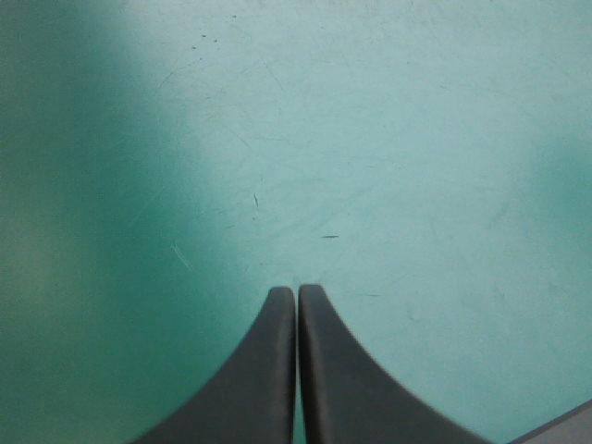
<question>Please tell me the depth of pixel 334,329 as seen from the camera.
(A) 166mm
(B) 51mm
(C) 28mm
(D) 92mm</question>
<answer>D</answer>
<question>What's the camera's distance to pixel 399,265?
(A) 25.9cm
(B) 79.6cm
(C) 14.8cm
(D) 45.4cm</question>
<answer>A</answer>
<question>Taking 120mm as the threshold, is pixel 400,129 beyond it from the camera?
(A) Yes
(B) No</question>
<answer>A</answer>
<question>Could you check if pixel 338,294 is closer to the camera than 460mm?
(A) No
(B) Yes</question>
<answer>B</answer>
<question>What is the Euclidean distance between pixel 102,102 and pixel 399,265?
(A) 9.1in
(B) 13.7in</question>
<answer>A</answer>
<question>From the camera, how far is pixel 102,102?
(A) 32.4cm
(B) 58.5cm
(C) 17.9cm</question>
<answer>A</answer>
